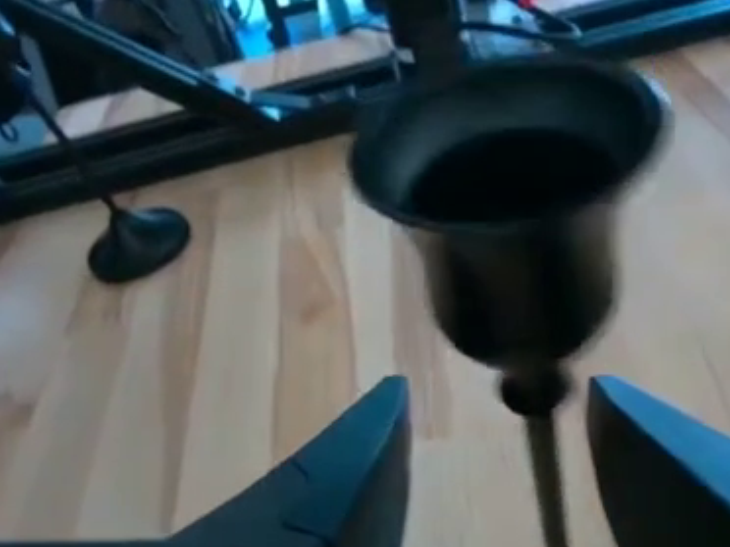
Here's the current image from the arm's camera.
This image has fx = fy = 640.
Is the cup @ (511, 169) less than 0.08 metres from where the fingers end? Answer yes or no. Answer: Yes
